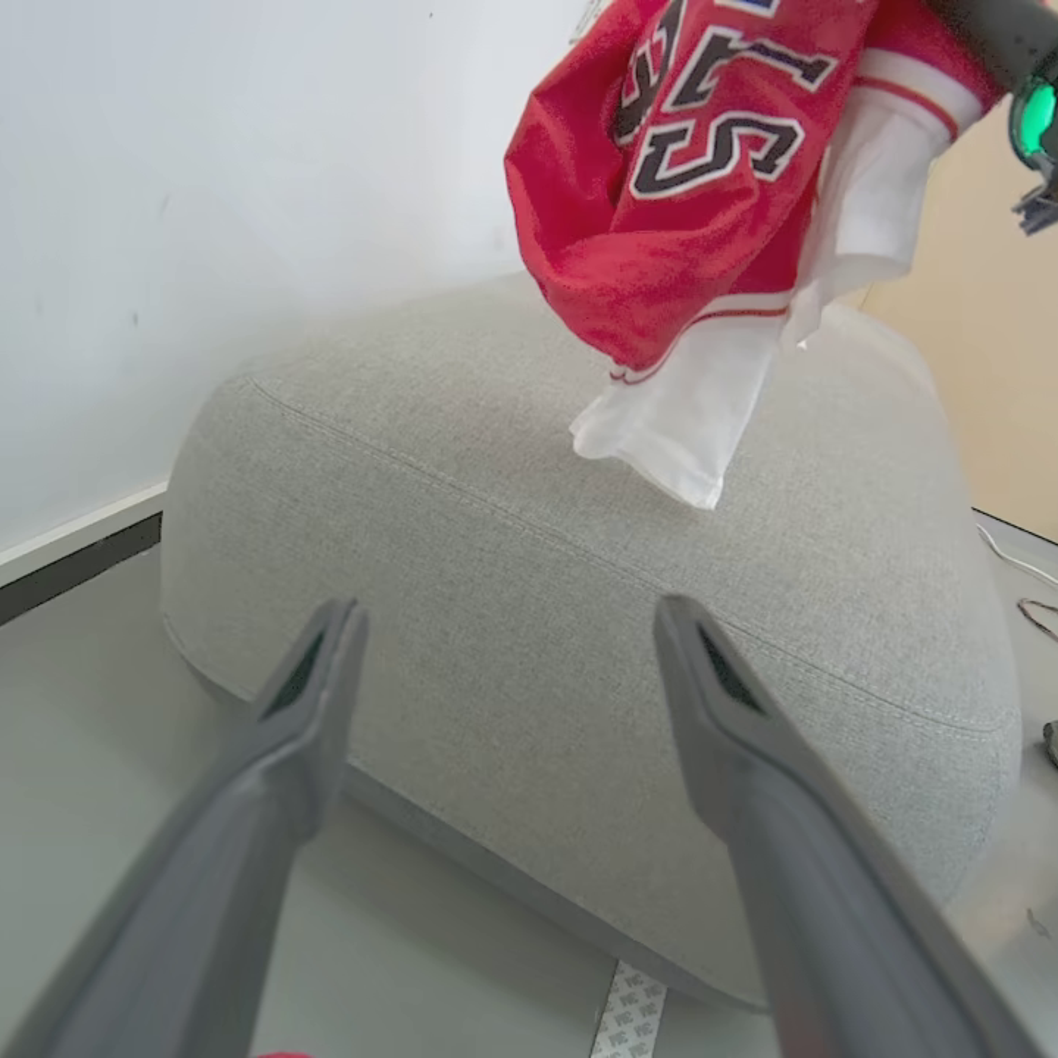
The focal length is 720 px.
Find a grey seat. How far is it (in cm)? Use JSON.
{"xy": [432, 485], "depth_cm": 41.7}
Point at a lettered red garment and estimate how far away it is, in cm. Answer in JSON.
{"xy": [667, 160], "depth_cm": 25.6}
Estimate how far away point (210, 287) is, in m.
0.699
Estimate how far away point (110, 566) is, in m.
0.741
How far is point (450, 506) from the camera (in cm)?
41.2
